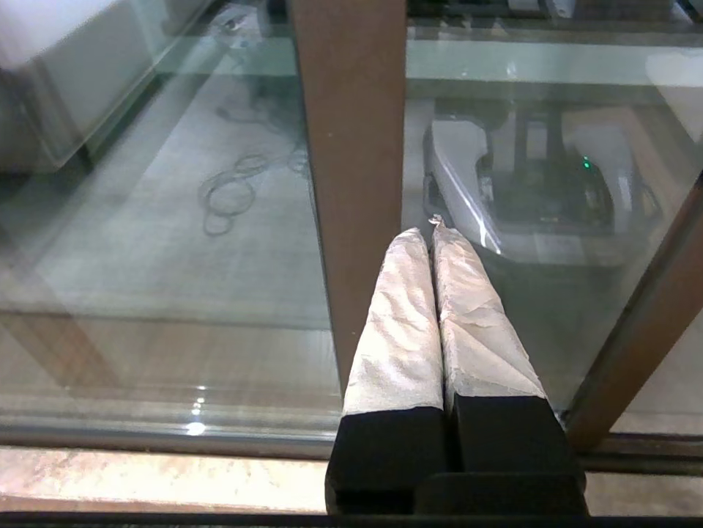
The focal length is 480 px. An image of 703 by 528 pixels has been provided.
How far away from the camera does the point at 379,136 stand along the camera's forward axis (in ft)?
1.219

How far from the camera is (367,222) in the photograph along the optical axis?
439mm

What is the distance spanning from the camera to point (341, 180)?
404 mm

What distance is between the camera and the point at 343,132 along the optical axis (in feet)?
1.213

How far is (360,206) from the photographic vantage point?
16.75 inches

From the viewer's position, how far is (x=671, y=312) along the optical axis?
588 mm

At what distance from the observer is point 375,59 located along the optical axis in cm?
32.6
